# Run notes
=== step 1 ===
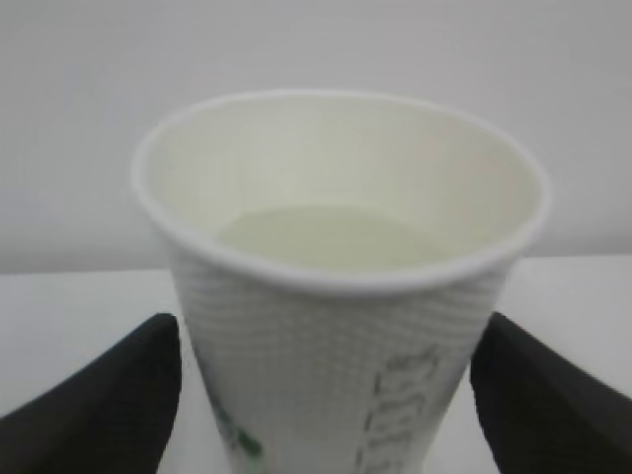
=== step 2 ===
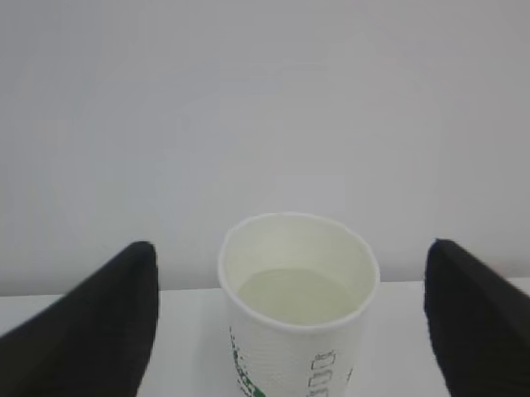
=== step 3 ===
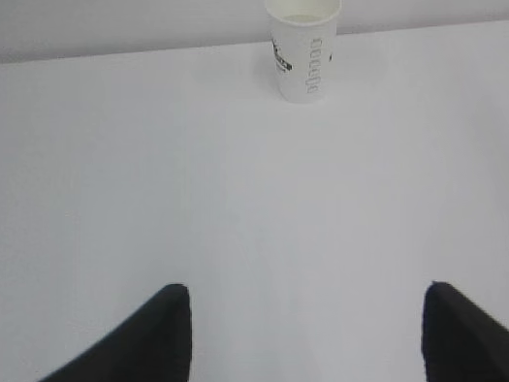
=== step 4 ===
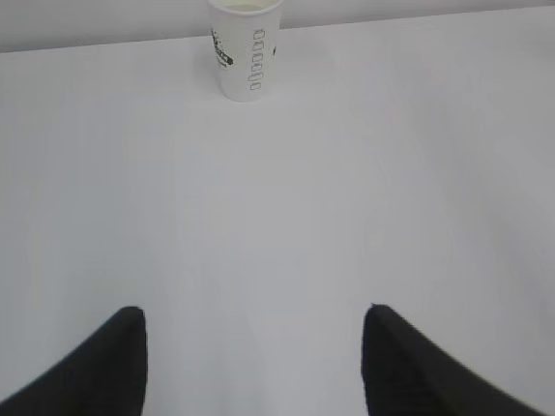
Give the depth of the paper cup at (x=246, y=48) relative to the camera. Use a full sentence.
The estimated depth of the paper cup at (x=246, y=48) from the camera is 488 millimeters.
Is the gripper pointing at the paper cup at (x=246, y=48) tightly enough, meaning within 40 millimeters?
No.
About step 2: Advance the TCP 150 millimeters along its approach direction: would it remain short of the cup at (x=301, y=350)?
No.
